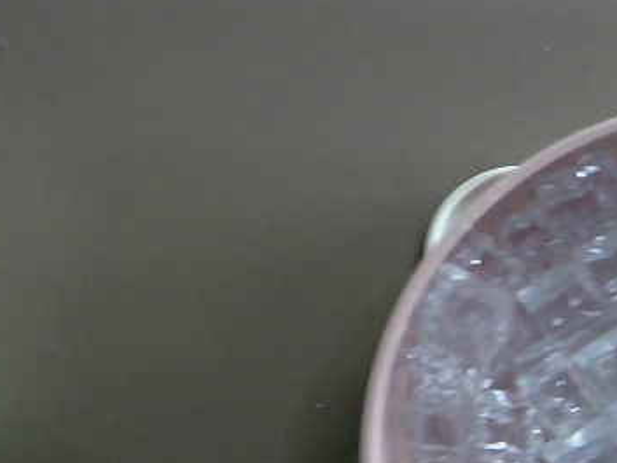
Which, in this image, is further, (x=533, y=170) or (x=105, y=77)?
(x=105, y=77)

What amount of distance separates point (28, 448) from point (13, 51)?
6.48 inches

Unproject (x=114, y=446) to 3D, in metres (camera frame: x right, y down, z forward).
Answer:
(-0.080, 0.088, 0.336)

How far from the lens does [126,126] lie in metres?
0.326

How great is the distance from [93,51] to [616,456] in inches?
9.47

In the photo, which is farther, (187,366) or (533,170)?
(187,366)

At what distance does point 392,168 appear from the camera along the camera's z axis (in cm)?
32.3

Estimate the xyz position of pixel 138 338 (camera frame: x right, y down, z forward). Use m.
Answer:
(-0.069, 0.043, 0.333)

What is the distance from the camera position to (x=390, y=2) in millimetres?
318

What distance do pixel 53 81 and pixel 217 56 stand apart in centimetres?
6.9

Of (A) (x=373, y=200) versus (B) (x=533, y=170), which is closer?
(B) (x=533, y=170)

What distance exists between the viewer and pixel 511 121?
1.051 feet

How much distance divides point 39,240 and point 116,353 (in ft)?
0.186

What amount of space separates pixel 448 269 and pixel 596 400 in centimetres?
6.0

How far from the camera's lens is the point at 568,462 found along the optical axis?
26.6 centimetres

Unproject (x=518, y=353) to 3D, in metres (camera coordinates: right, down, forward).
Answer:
(0.067, 0.039, 0.267)

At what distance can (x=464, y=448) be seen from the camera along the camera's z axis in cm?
27.4

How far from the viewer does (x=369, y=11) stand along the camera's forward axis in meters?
0.319

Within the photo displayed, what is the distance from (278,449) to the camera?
0.333m

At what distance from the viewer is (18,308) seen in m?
0.333

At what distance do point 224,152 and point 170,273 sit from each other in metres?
0.054
